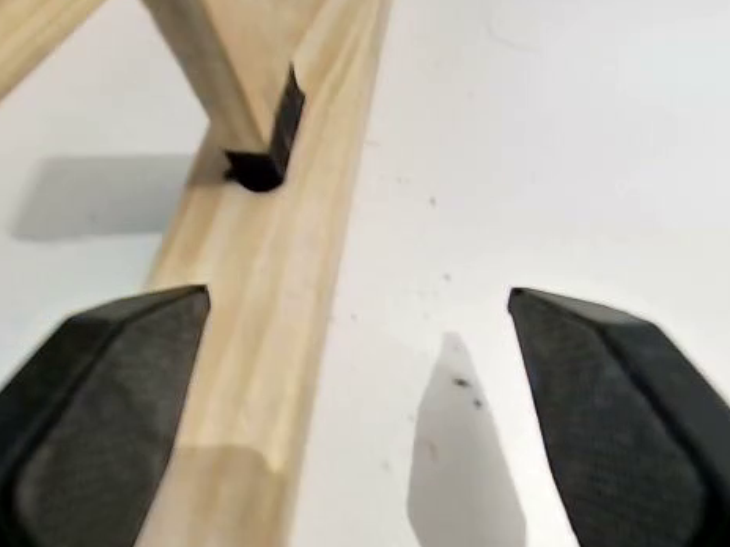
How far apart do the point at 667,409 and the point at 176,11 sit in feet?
0.285

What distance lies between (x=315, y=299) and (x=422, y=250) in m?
0.044

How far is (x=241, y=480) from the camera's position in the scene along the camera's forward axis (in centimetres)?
8.0

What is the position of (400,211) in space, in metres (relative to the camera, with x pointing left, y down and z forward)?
(-0.010, -0.018, 0.136)

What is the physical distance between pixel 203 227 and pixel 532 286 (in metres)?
0.083

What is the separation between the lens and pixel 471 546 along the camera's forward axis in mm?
96

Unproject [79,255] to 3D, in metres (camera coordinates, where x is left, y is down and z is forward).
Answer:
(0.076, -0.005, 0.124)

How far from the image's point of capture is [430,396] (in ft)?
0.364

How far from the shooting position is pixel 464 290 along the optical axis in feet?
0.408

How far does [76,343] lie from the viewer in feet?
0.210

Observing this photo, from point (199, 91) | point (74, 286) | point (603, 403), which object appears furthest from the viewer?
point (74, 286)

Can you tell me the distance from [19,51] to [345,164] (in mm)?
122

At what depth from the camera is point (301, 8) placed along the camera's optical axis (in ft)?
0.463

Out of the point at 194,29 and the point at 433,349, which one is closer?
the point at 194,29

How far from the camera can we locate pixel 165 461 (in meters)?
0.078

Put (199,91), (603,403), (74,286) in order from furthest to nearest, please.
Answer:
1. (74,286)
2. (199,91)
3. (603,403)

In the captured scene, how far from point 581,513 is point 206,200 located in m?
0.094

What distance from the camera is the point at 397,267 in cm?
12.7

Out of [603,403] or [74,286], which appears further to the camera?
[74,286]

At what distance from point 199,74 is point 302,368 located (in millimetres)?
57

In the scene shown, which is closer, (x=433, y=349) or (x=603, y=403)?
(x=603, y=403)

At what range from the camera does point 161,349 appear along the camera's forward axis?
0.078m

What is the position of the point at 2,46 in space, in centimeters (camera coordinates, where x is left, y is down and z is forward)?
(11.3, -7.1, 14.5)
